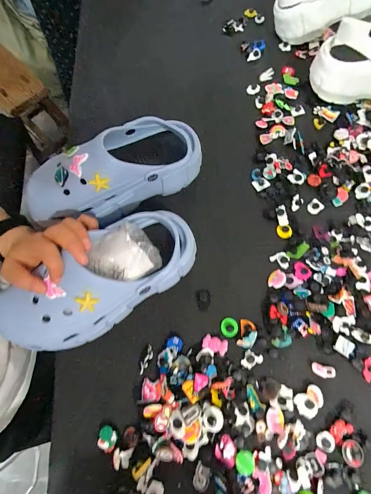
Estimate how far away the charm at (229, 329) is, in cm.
36.8
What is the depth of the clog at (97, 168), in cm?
36.8
